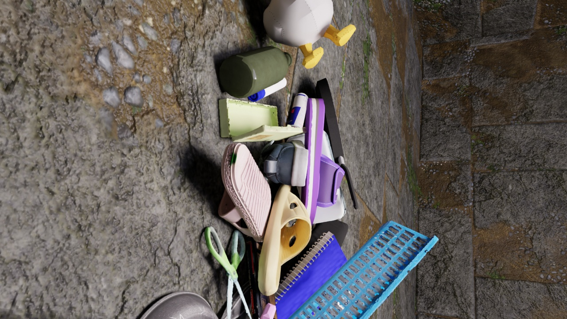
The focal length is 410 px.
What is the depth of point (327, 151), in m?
0.866
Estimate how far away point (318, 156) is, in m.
0.791
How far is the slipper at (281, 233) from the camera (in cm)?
75.2
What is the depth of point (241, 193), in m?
0.637
